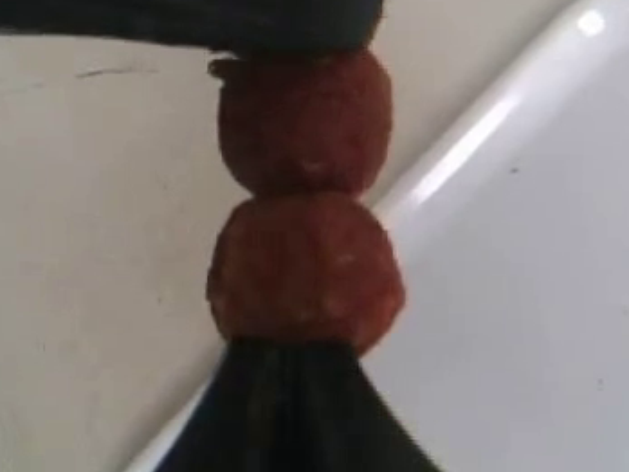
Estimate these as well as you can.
The camera is separated from the lowest date at (303, 271) by 10.8 centimetres.
The estimated depth of the spot at (413, 139) from the camera is 30.2 centimetres.
The lowest date at (303, 271) and the spot at (267, 442) are 2.3 centimetres apart.
Seen from the camera, the spot at (4, 154) lies at a depth of 46.1 centimetres.
